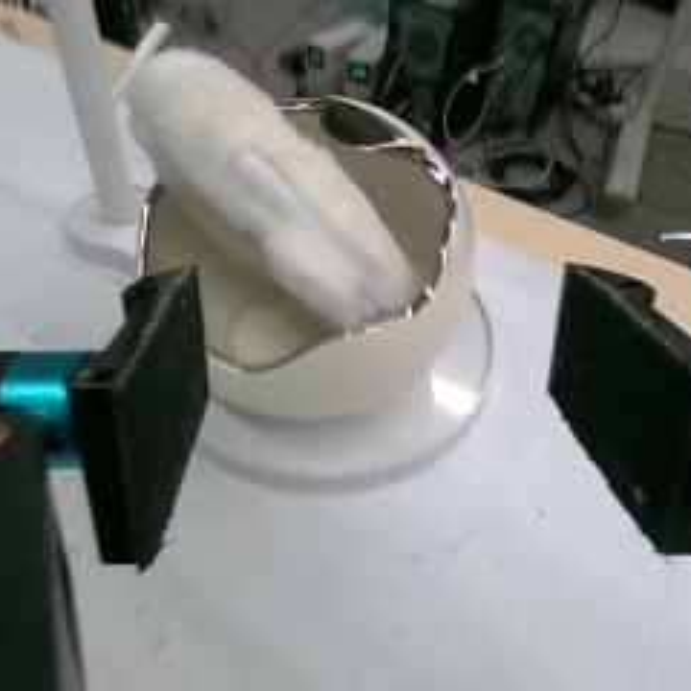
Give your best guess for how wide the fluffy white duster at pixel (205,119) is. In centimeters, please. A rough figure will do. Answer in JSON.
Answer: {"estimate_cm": 4}
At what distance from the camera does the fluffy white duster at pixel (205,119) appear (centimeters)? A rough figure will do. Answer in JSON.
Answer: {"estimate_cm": 18}
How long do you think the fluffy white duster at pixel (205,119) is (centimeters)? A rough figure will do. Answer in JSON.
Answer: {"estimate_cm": 11}
